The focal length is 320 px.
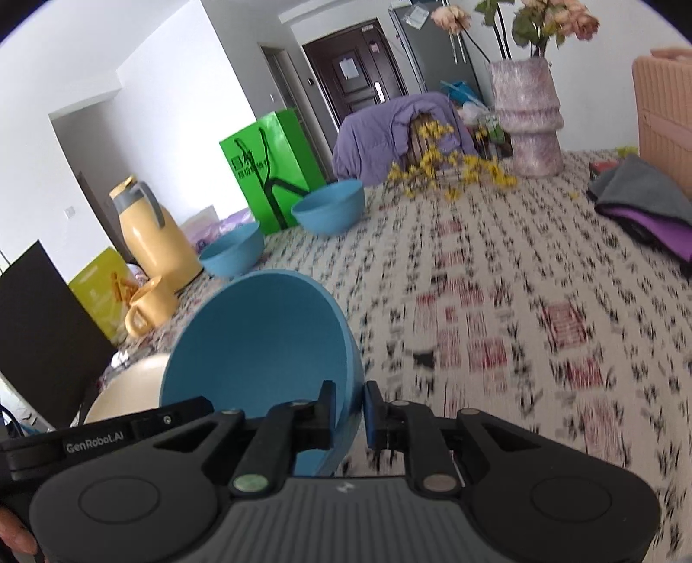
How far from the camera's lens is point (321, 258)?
56.0 cm

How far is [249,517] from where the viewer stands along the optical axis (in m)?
0.045

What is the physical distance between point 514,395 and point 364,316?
0.206 m

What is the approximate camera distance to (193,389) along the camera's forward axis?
197mm

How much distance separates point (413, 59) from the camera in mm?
2313

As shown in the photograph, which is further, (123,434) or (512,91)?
(512,91)

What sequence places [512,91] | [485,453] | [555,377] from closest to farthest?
[485,453], [555,377], [512,91]

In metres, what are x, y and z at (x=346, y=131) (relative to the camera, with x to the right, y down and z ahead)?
(-0.005, -0.775, 1.222)

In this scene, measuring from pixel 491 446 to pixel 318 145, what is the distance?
178.70 inches

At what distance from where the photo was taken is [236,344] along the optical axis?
0.214 metres

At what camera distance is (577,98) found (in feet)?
2.406

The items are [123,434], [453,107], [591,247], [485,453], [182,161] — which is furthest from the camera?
[182,161]

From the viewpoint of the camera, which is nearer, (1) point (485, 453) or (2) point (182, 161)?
(1) point (485, 453)

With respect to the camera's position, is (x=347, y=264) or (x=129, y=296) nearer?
(x=347, y=264)

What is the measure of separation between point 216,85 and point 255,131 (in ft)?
8.707

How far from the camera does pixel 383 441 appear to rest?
9.3 centimetres

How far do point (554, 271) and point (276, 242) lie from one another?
1.923ft

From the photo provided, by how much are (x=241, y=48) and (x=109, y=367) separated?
132.45 inches

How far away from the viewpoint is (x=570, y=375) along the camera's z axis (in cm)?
22.0

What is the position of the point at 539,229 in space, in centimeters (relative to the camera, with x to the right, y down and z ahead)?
(27.4, -11.9, 39.1)

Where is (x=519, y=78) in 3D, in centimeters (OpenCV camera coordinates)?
(31.3, -42.5, 40.5)

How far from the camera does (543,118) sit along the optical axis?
436 millimetres

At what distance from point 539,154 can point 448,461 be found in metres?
0.655
